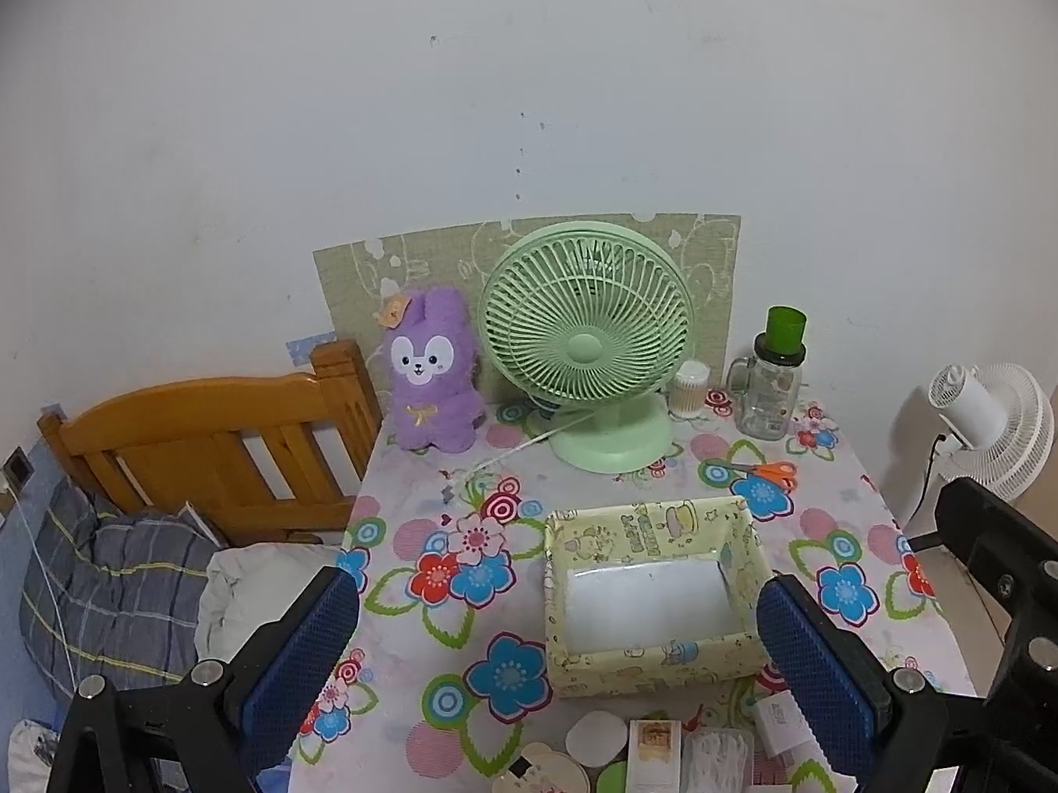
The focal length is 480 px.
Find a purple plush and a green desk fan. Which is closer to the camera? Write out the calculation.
Purple plush: pixel (430, 348), depth ≈ 61.2 cm
Green desk fan: pixel (586, 309), depth ≈ 42.6 cm
Compare the depths: 42.6 < 61.2
Closer to the camera: green desk fan
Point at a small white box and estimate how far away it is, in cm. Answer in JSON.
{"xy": [781, 724], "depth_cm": 32.9}
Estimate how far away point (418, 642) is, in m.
0.450
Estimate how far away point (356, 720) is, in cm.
37.9
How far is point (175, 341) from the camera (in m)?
0.628
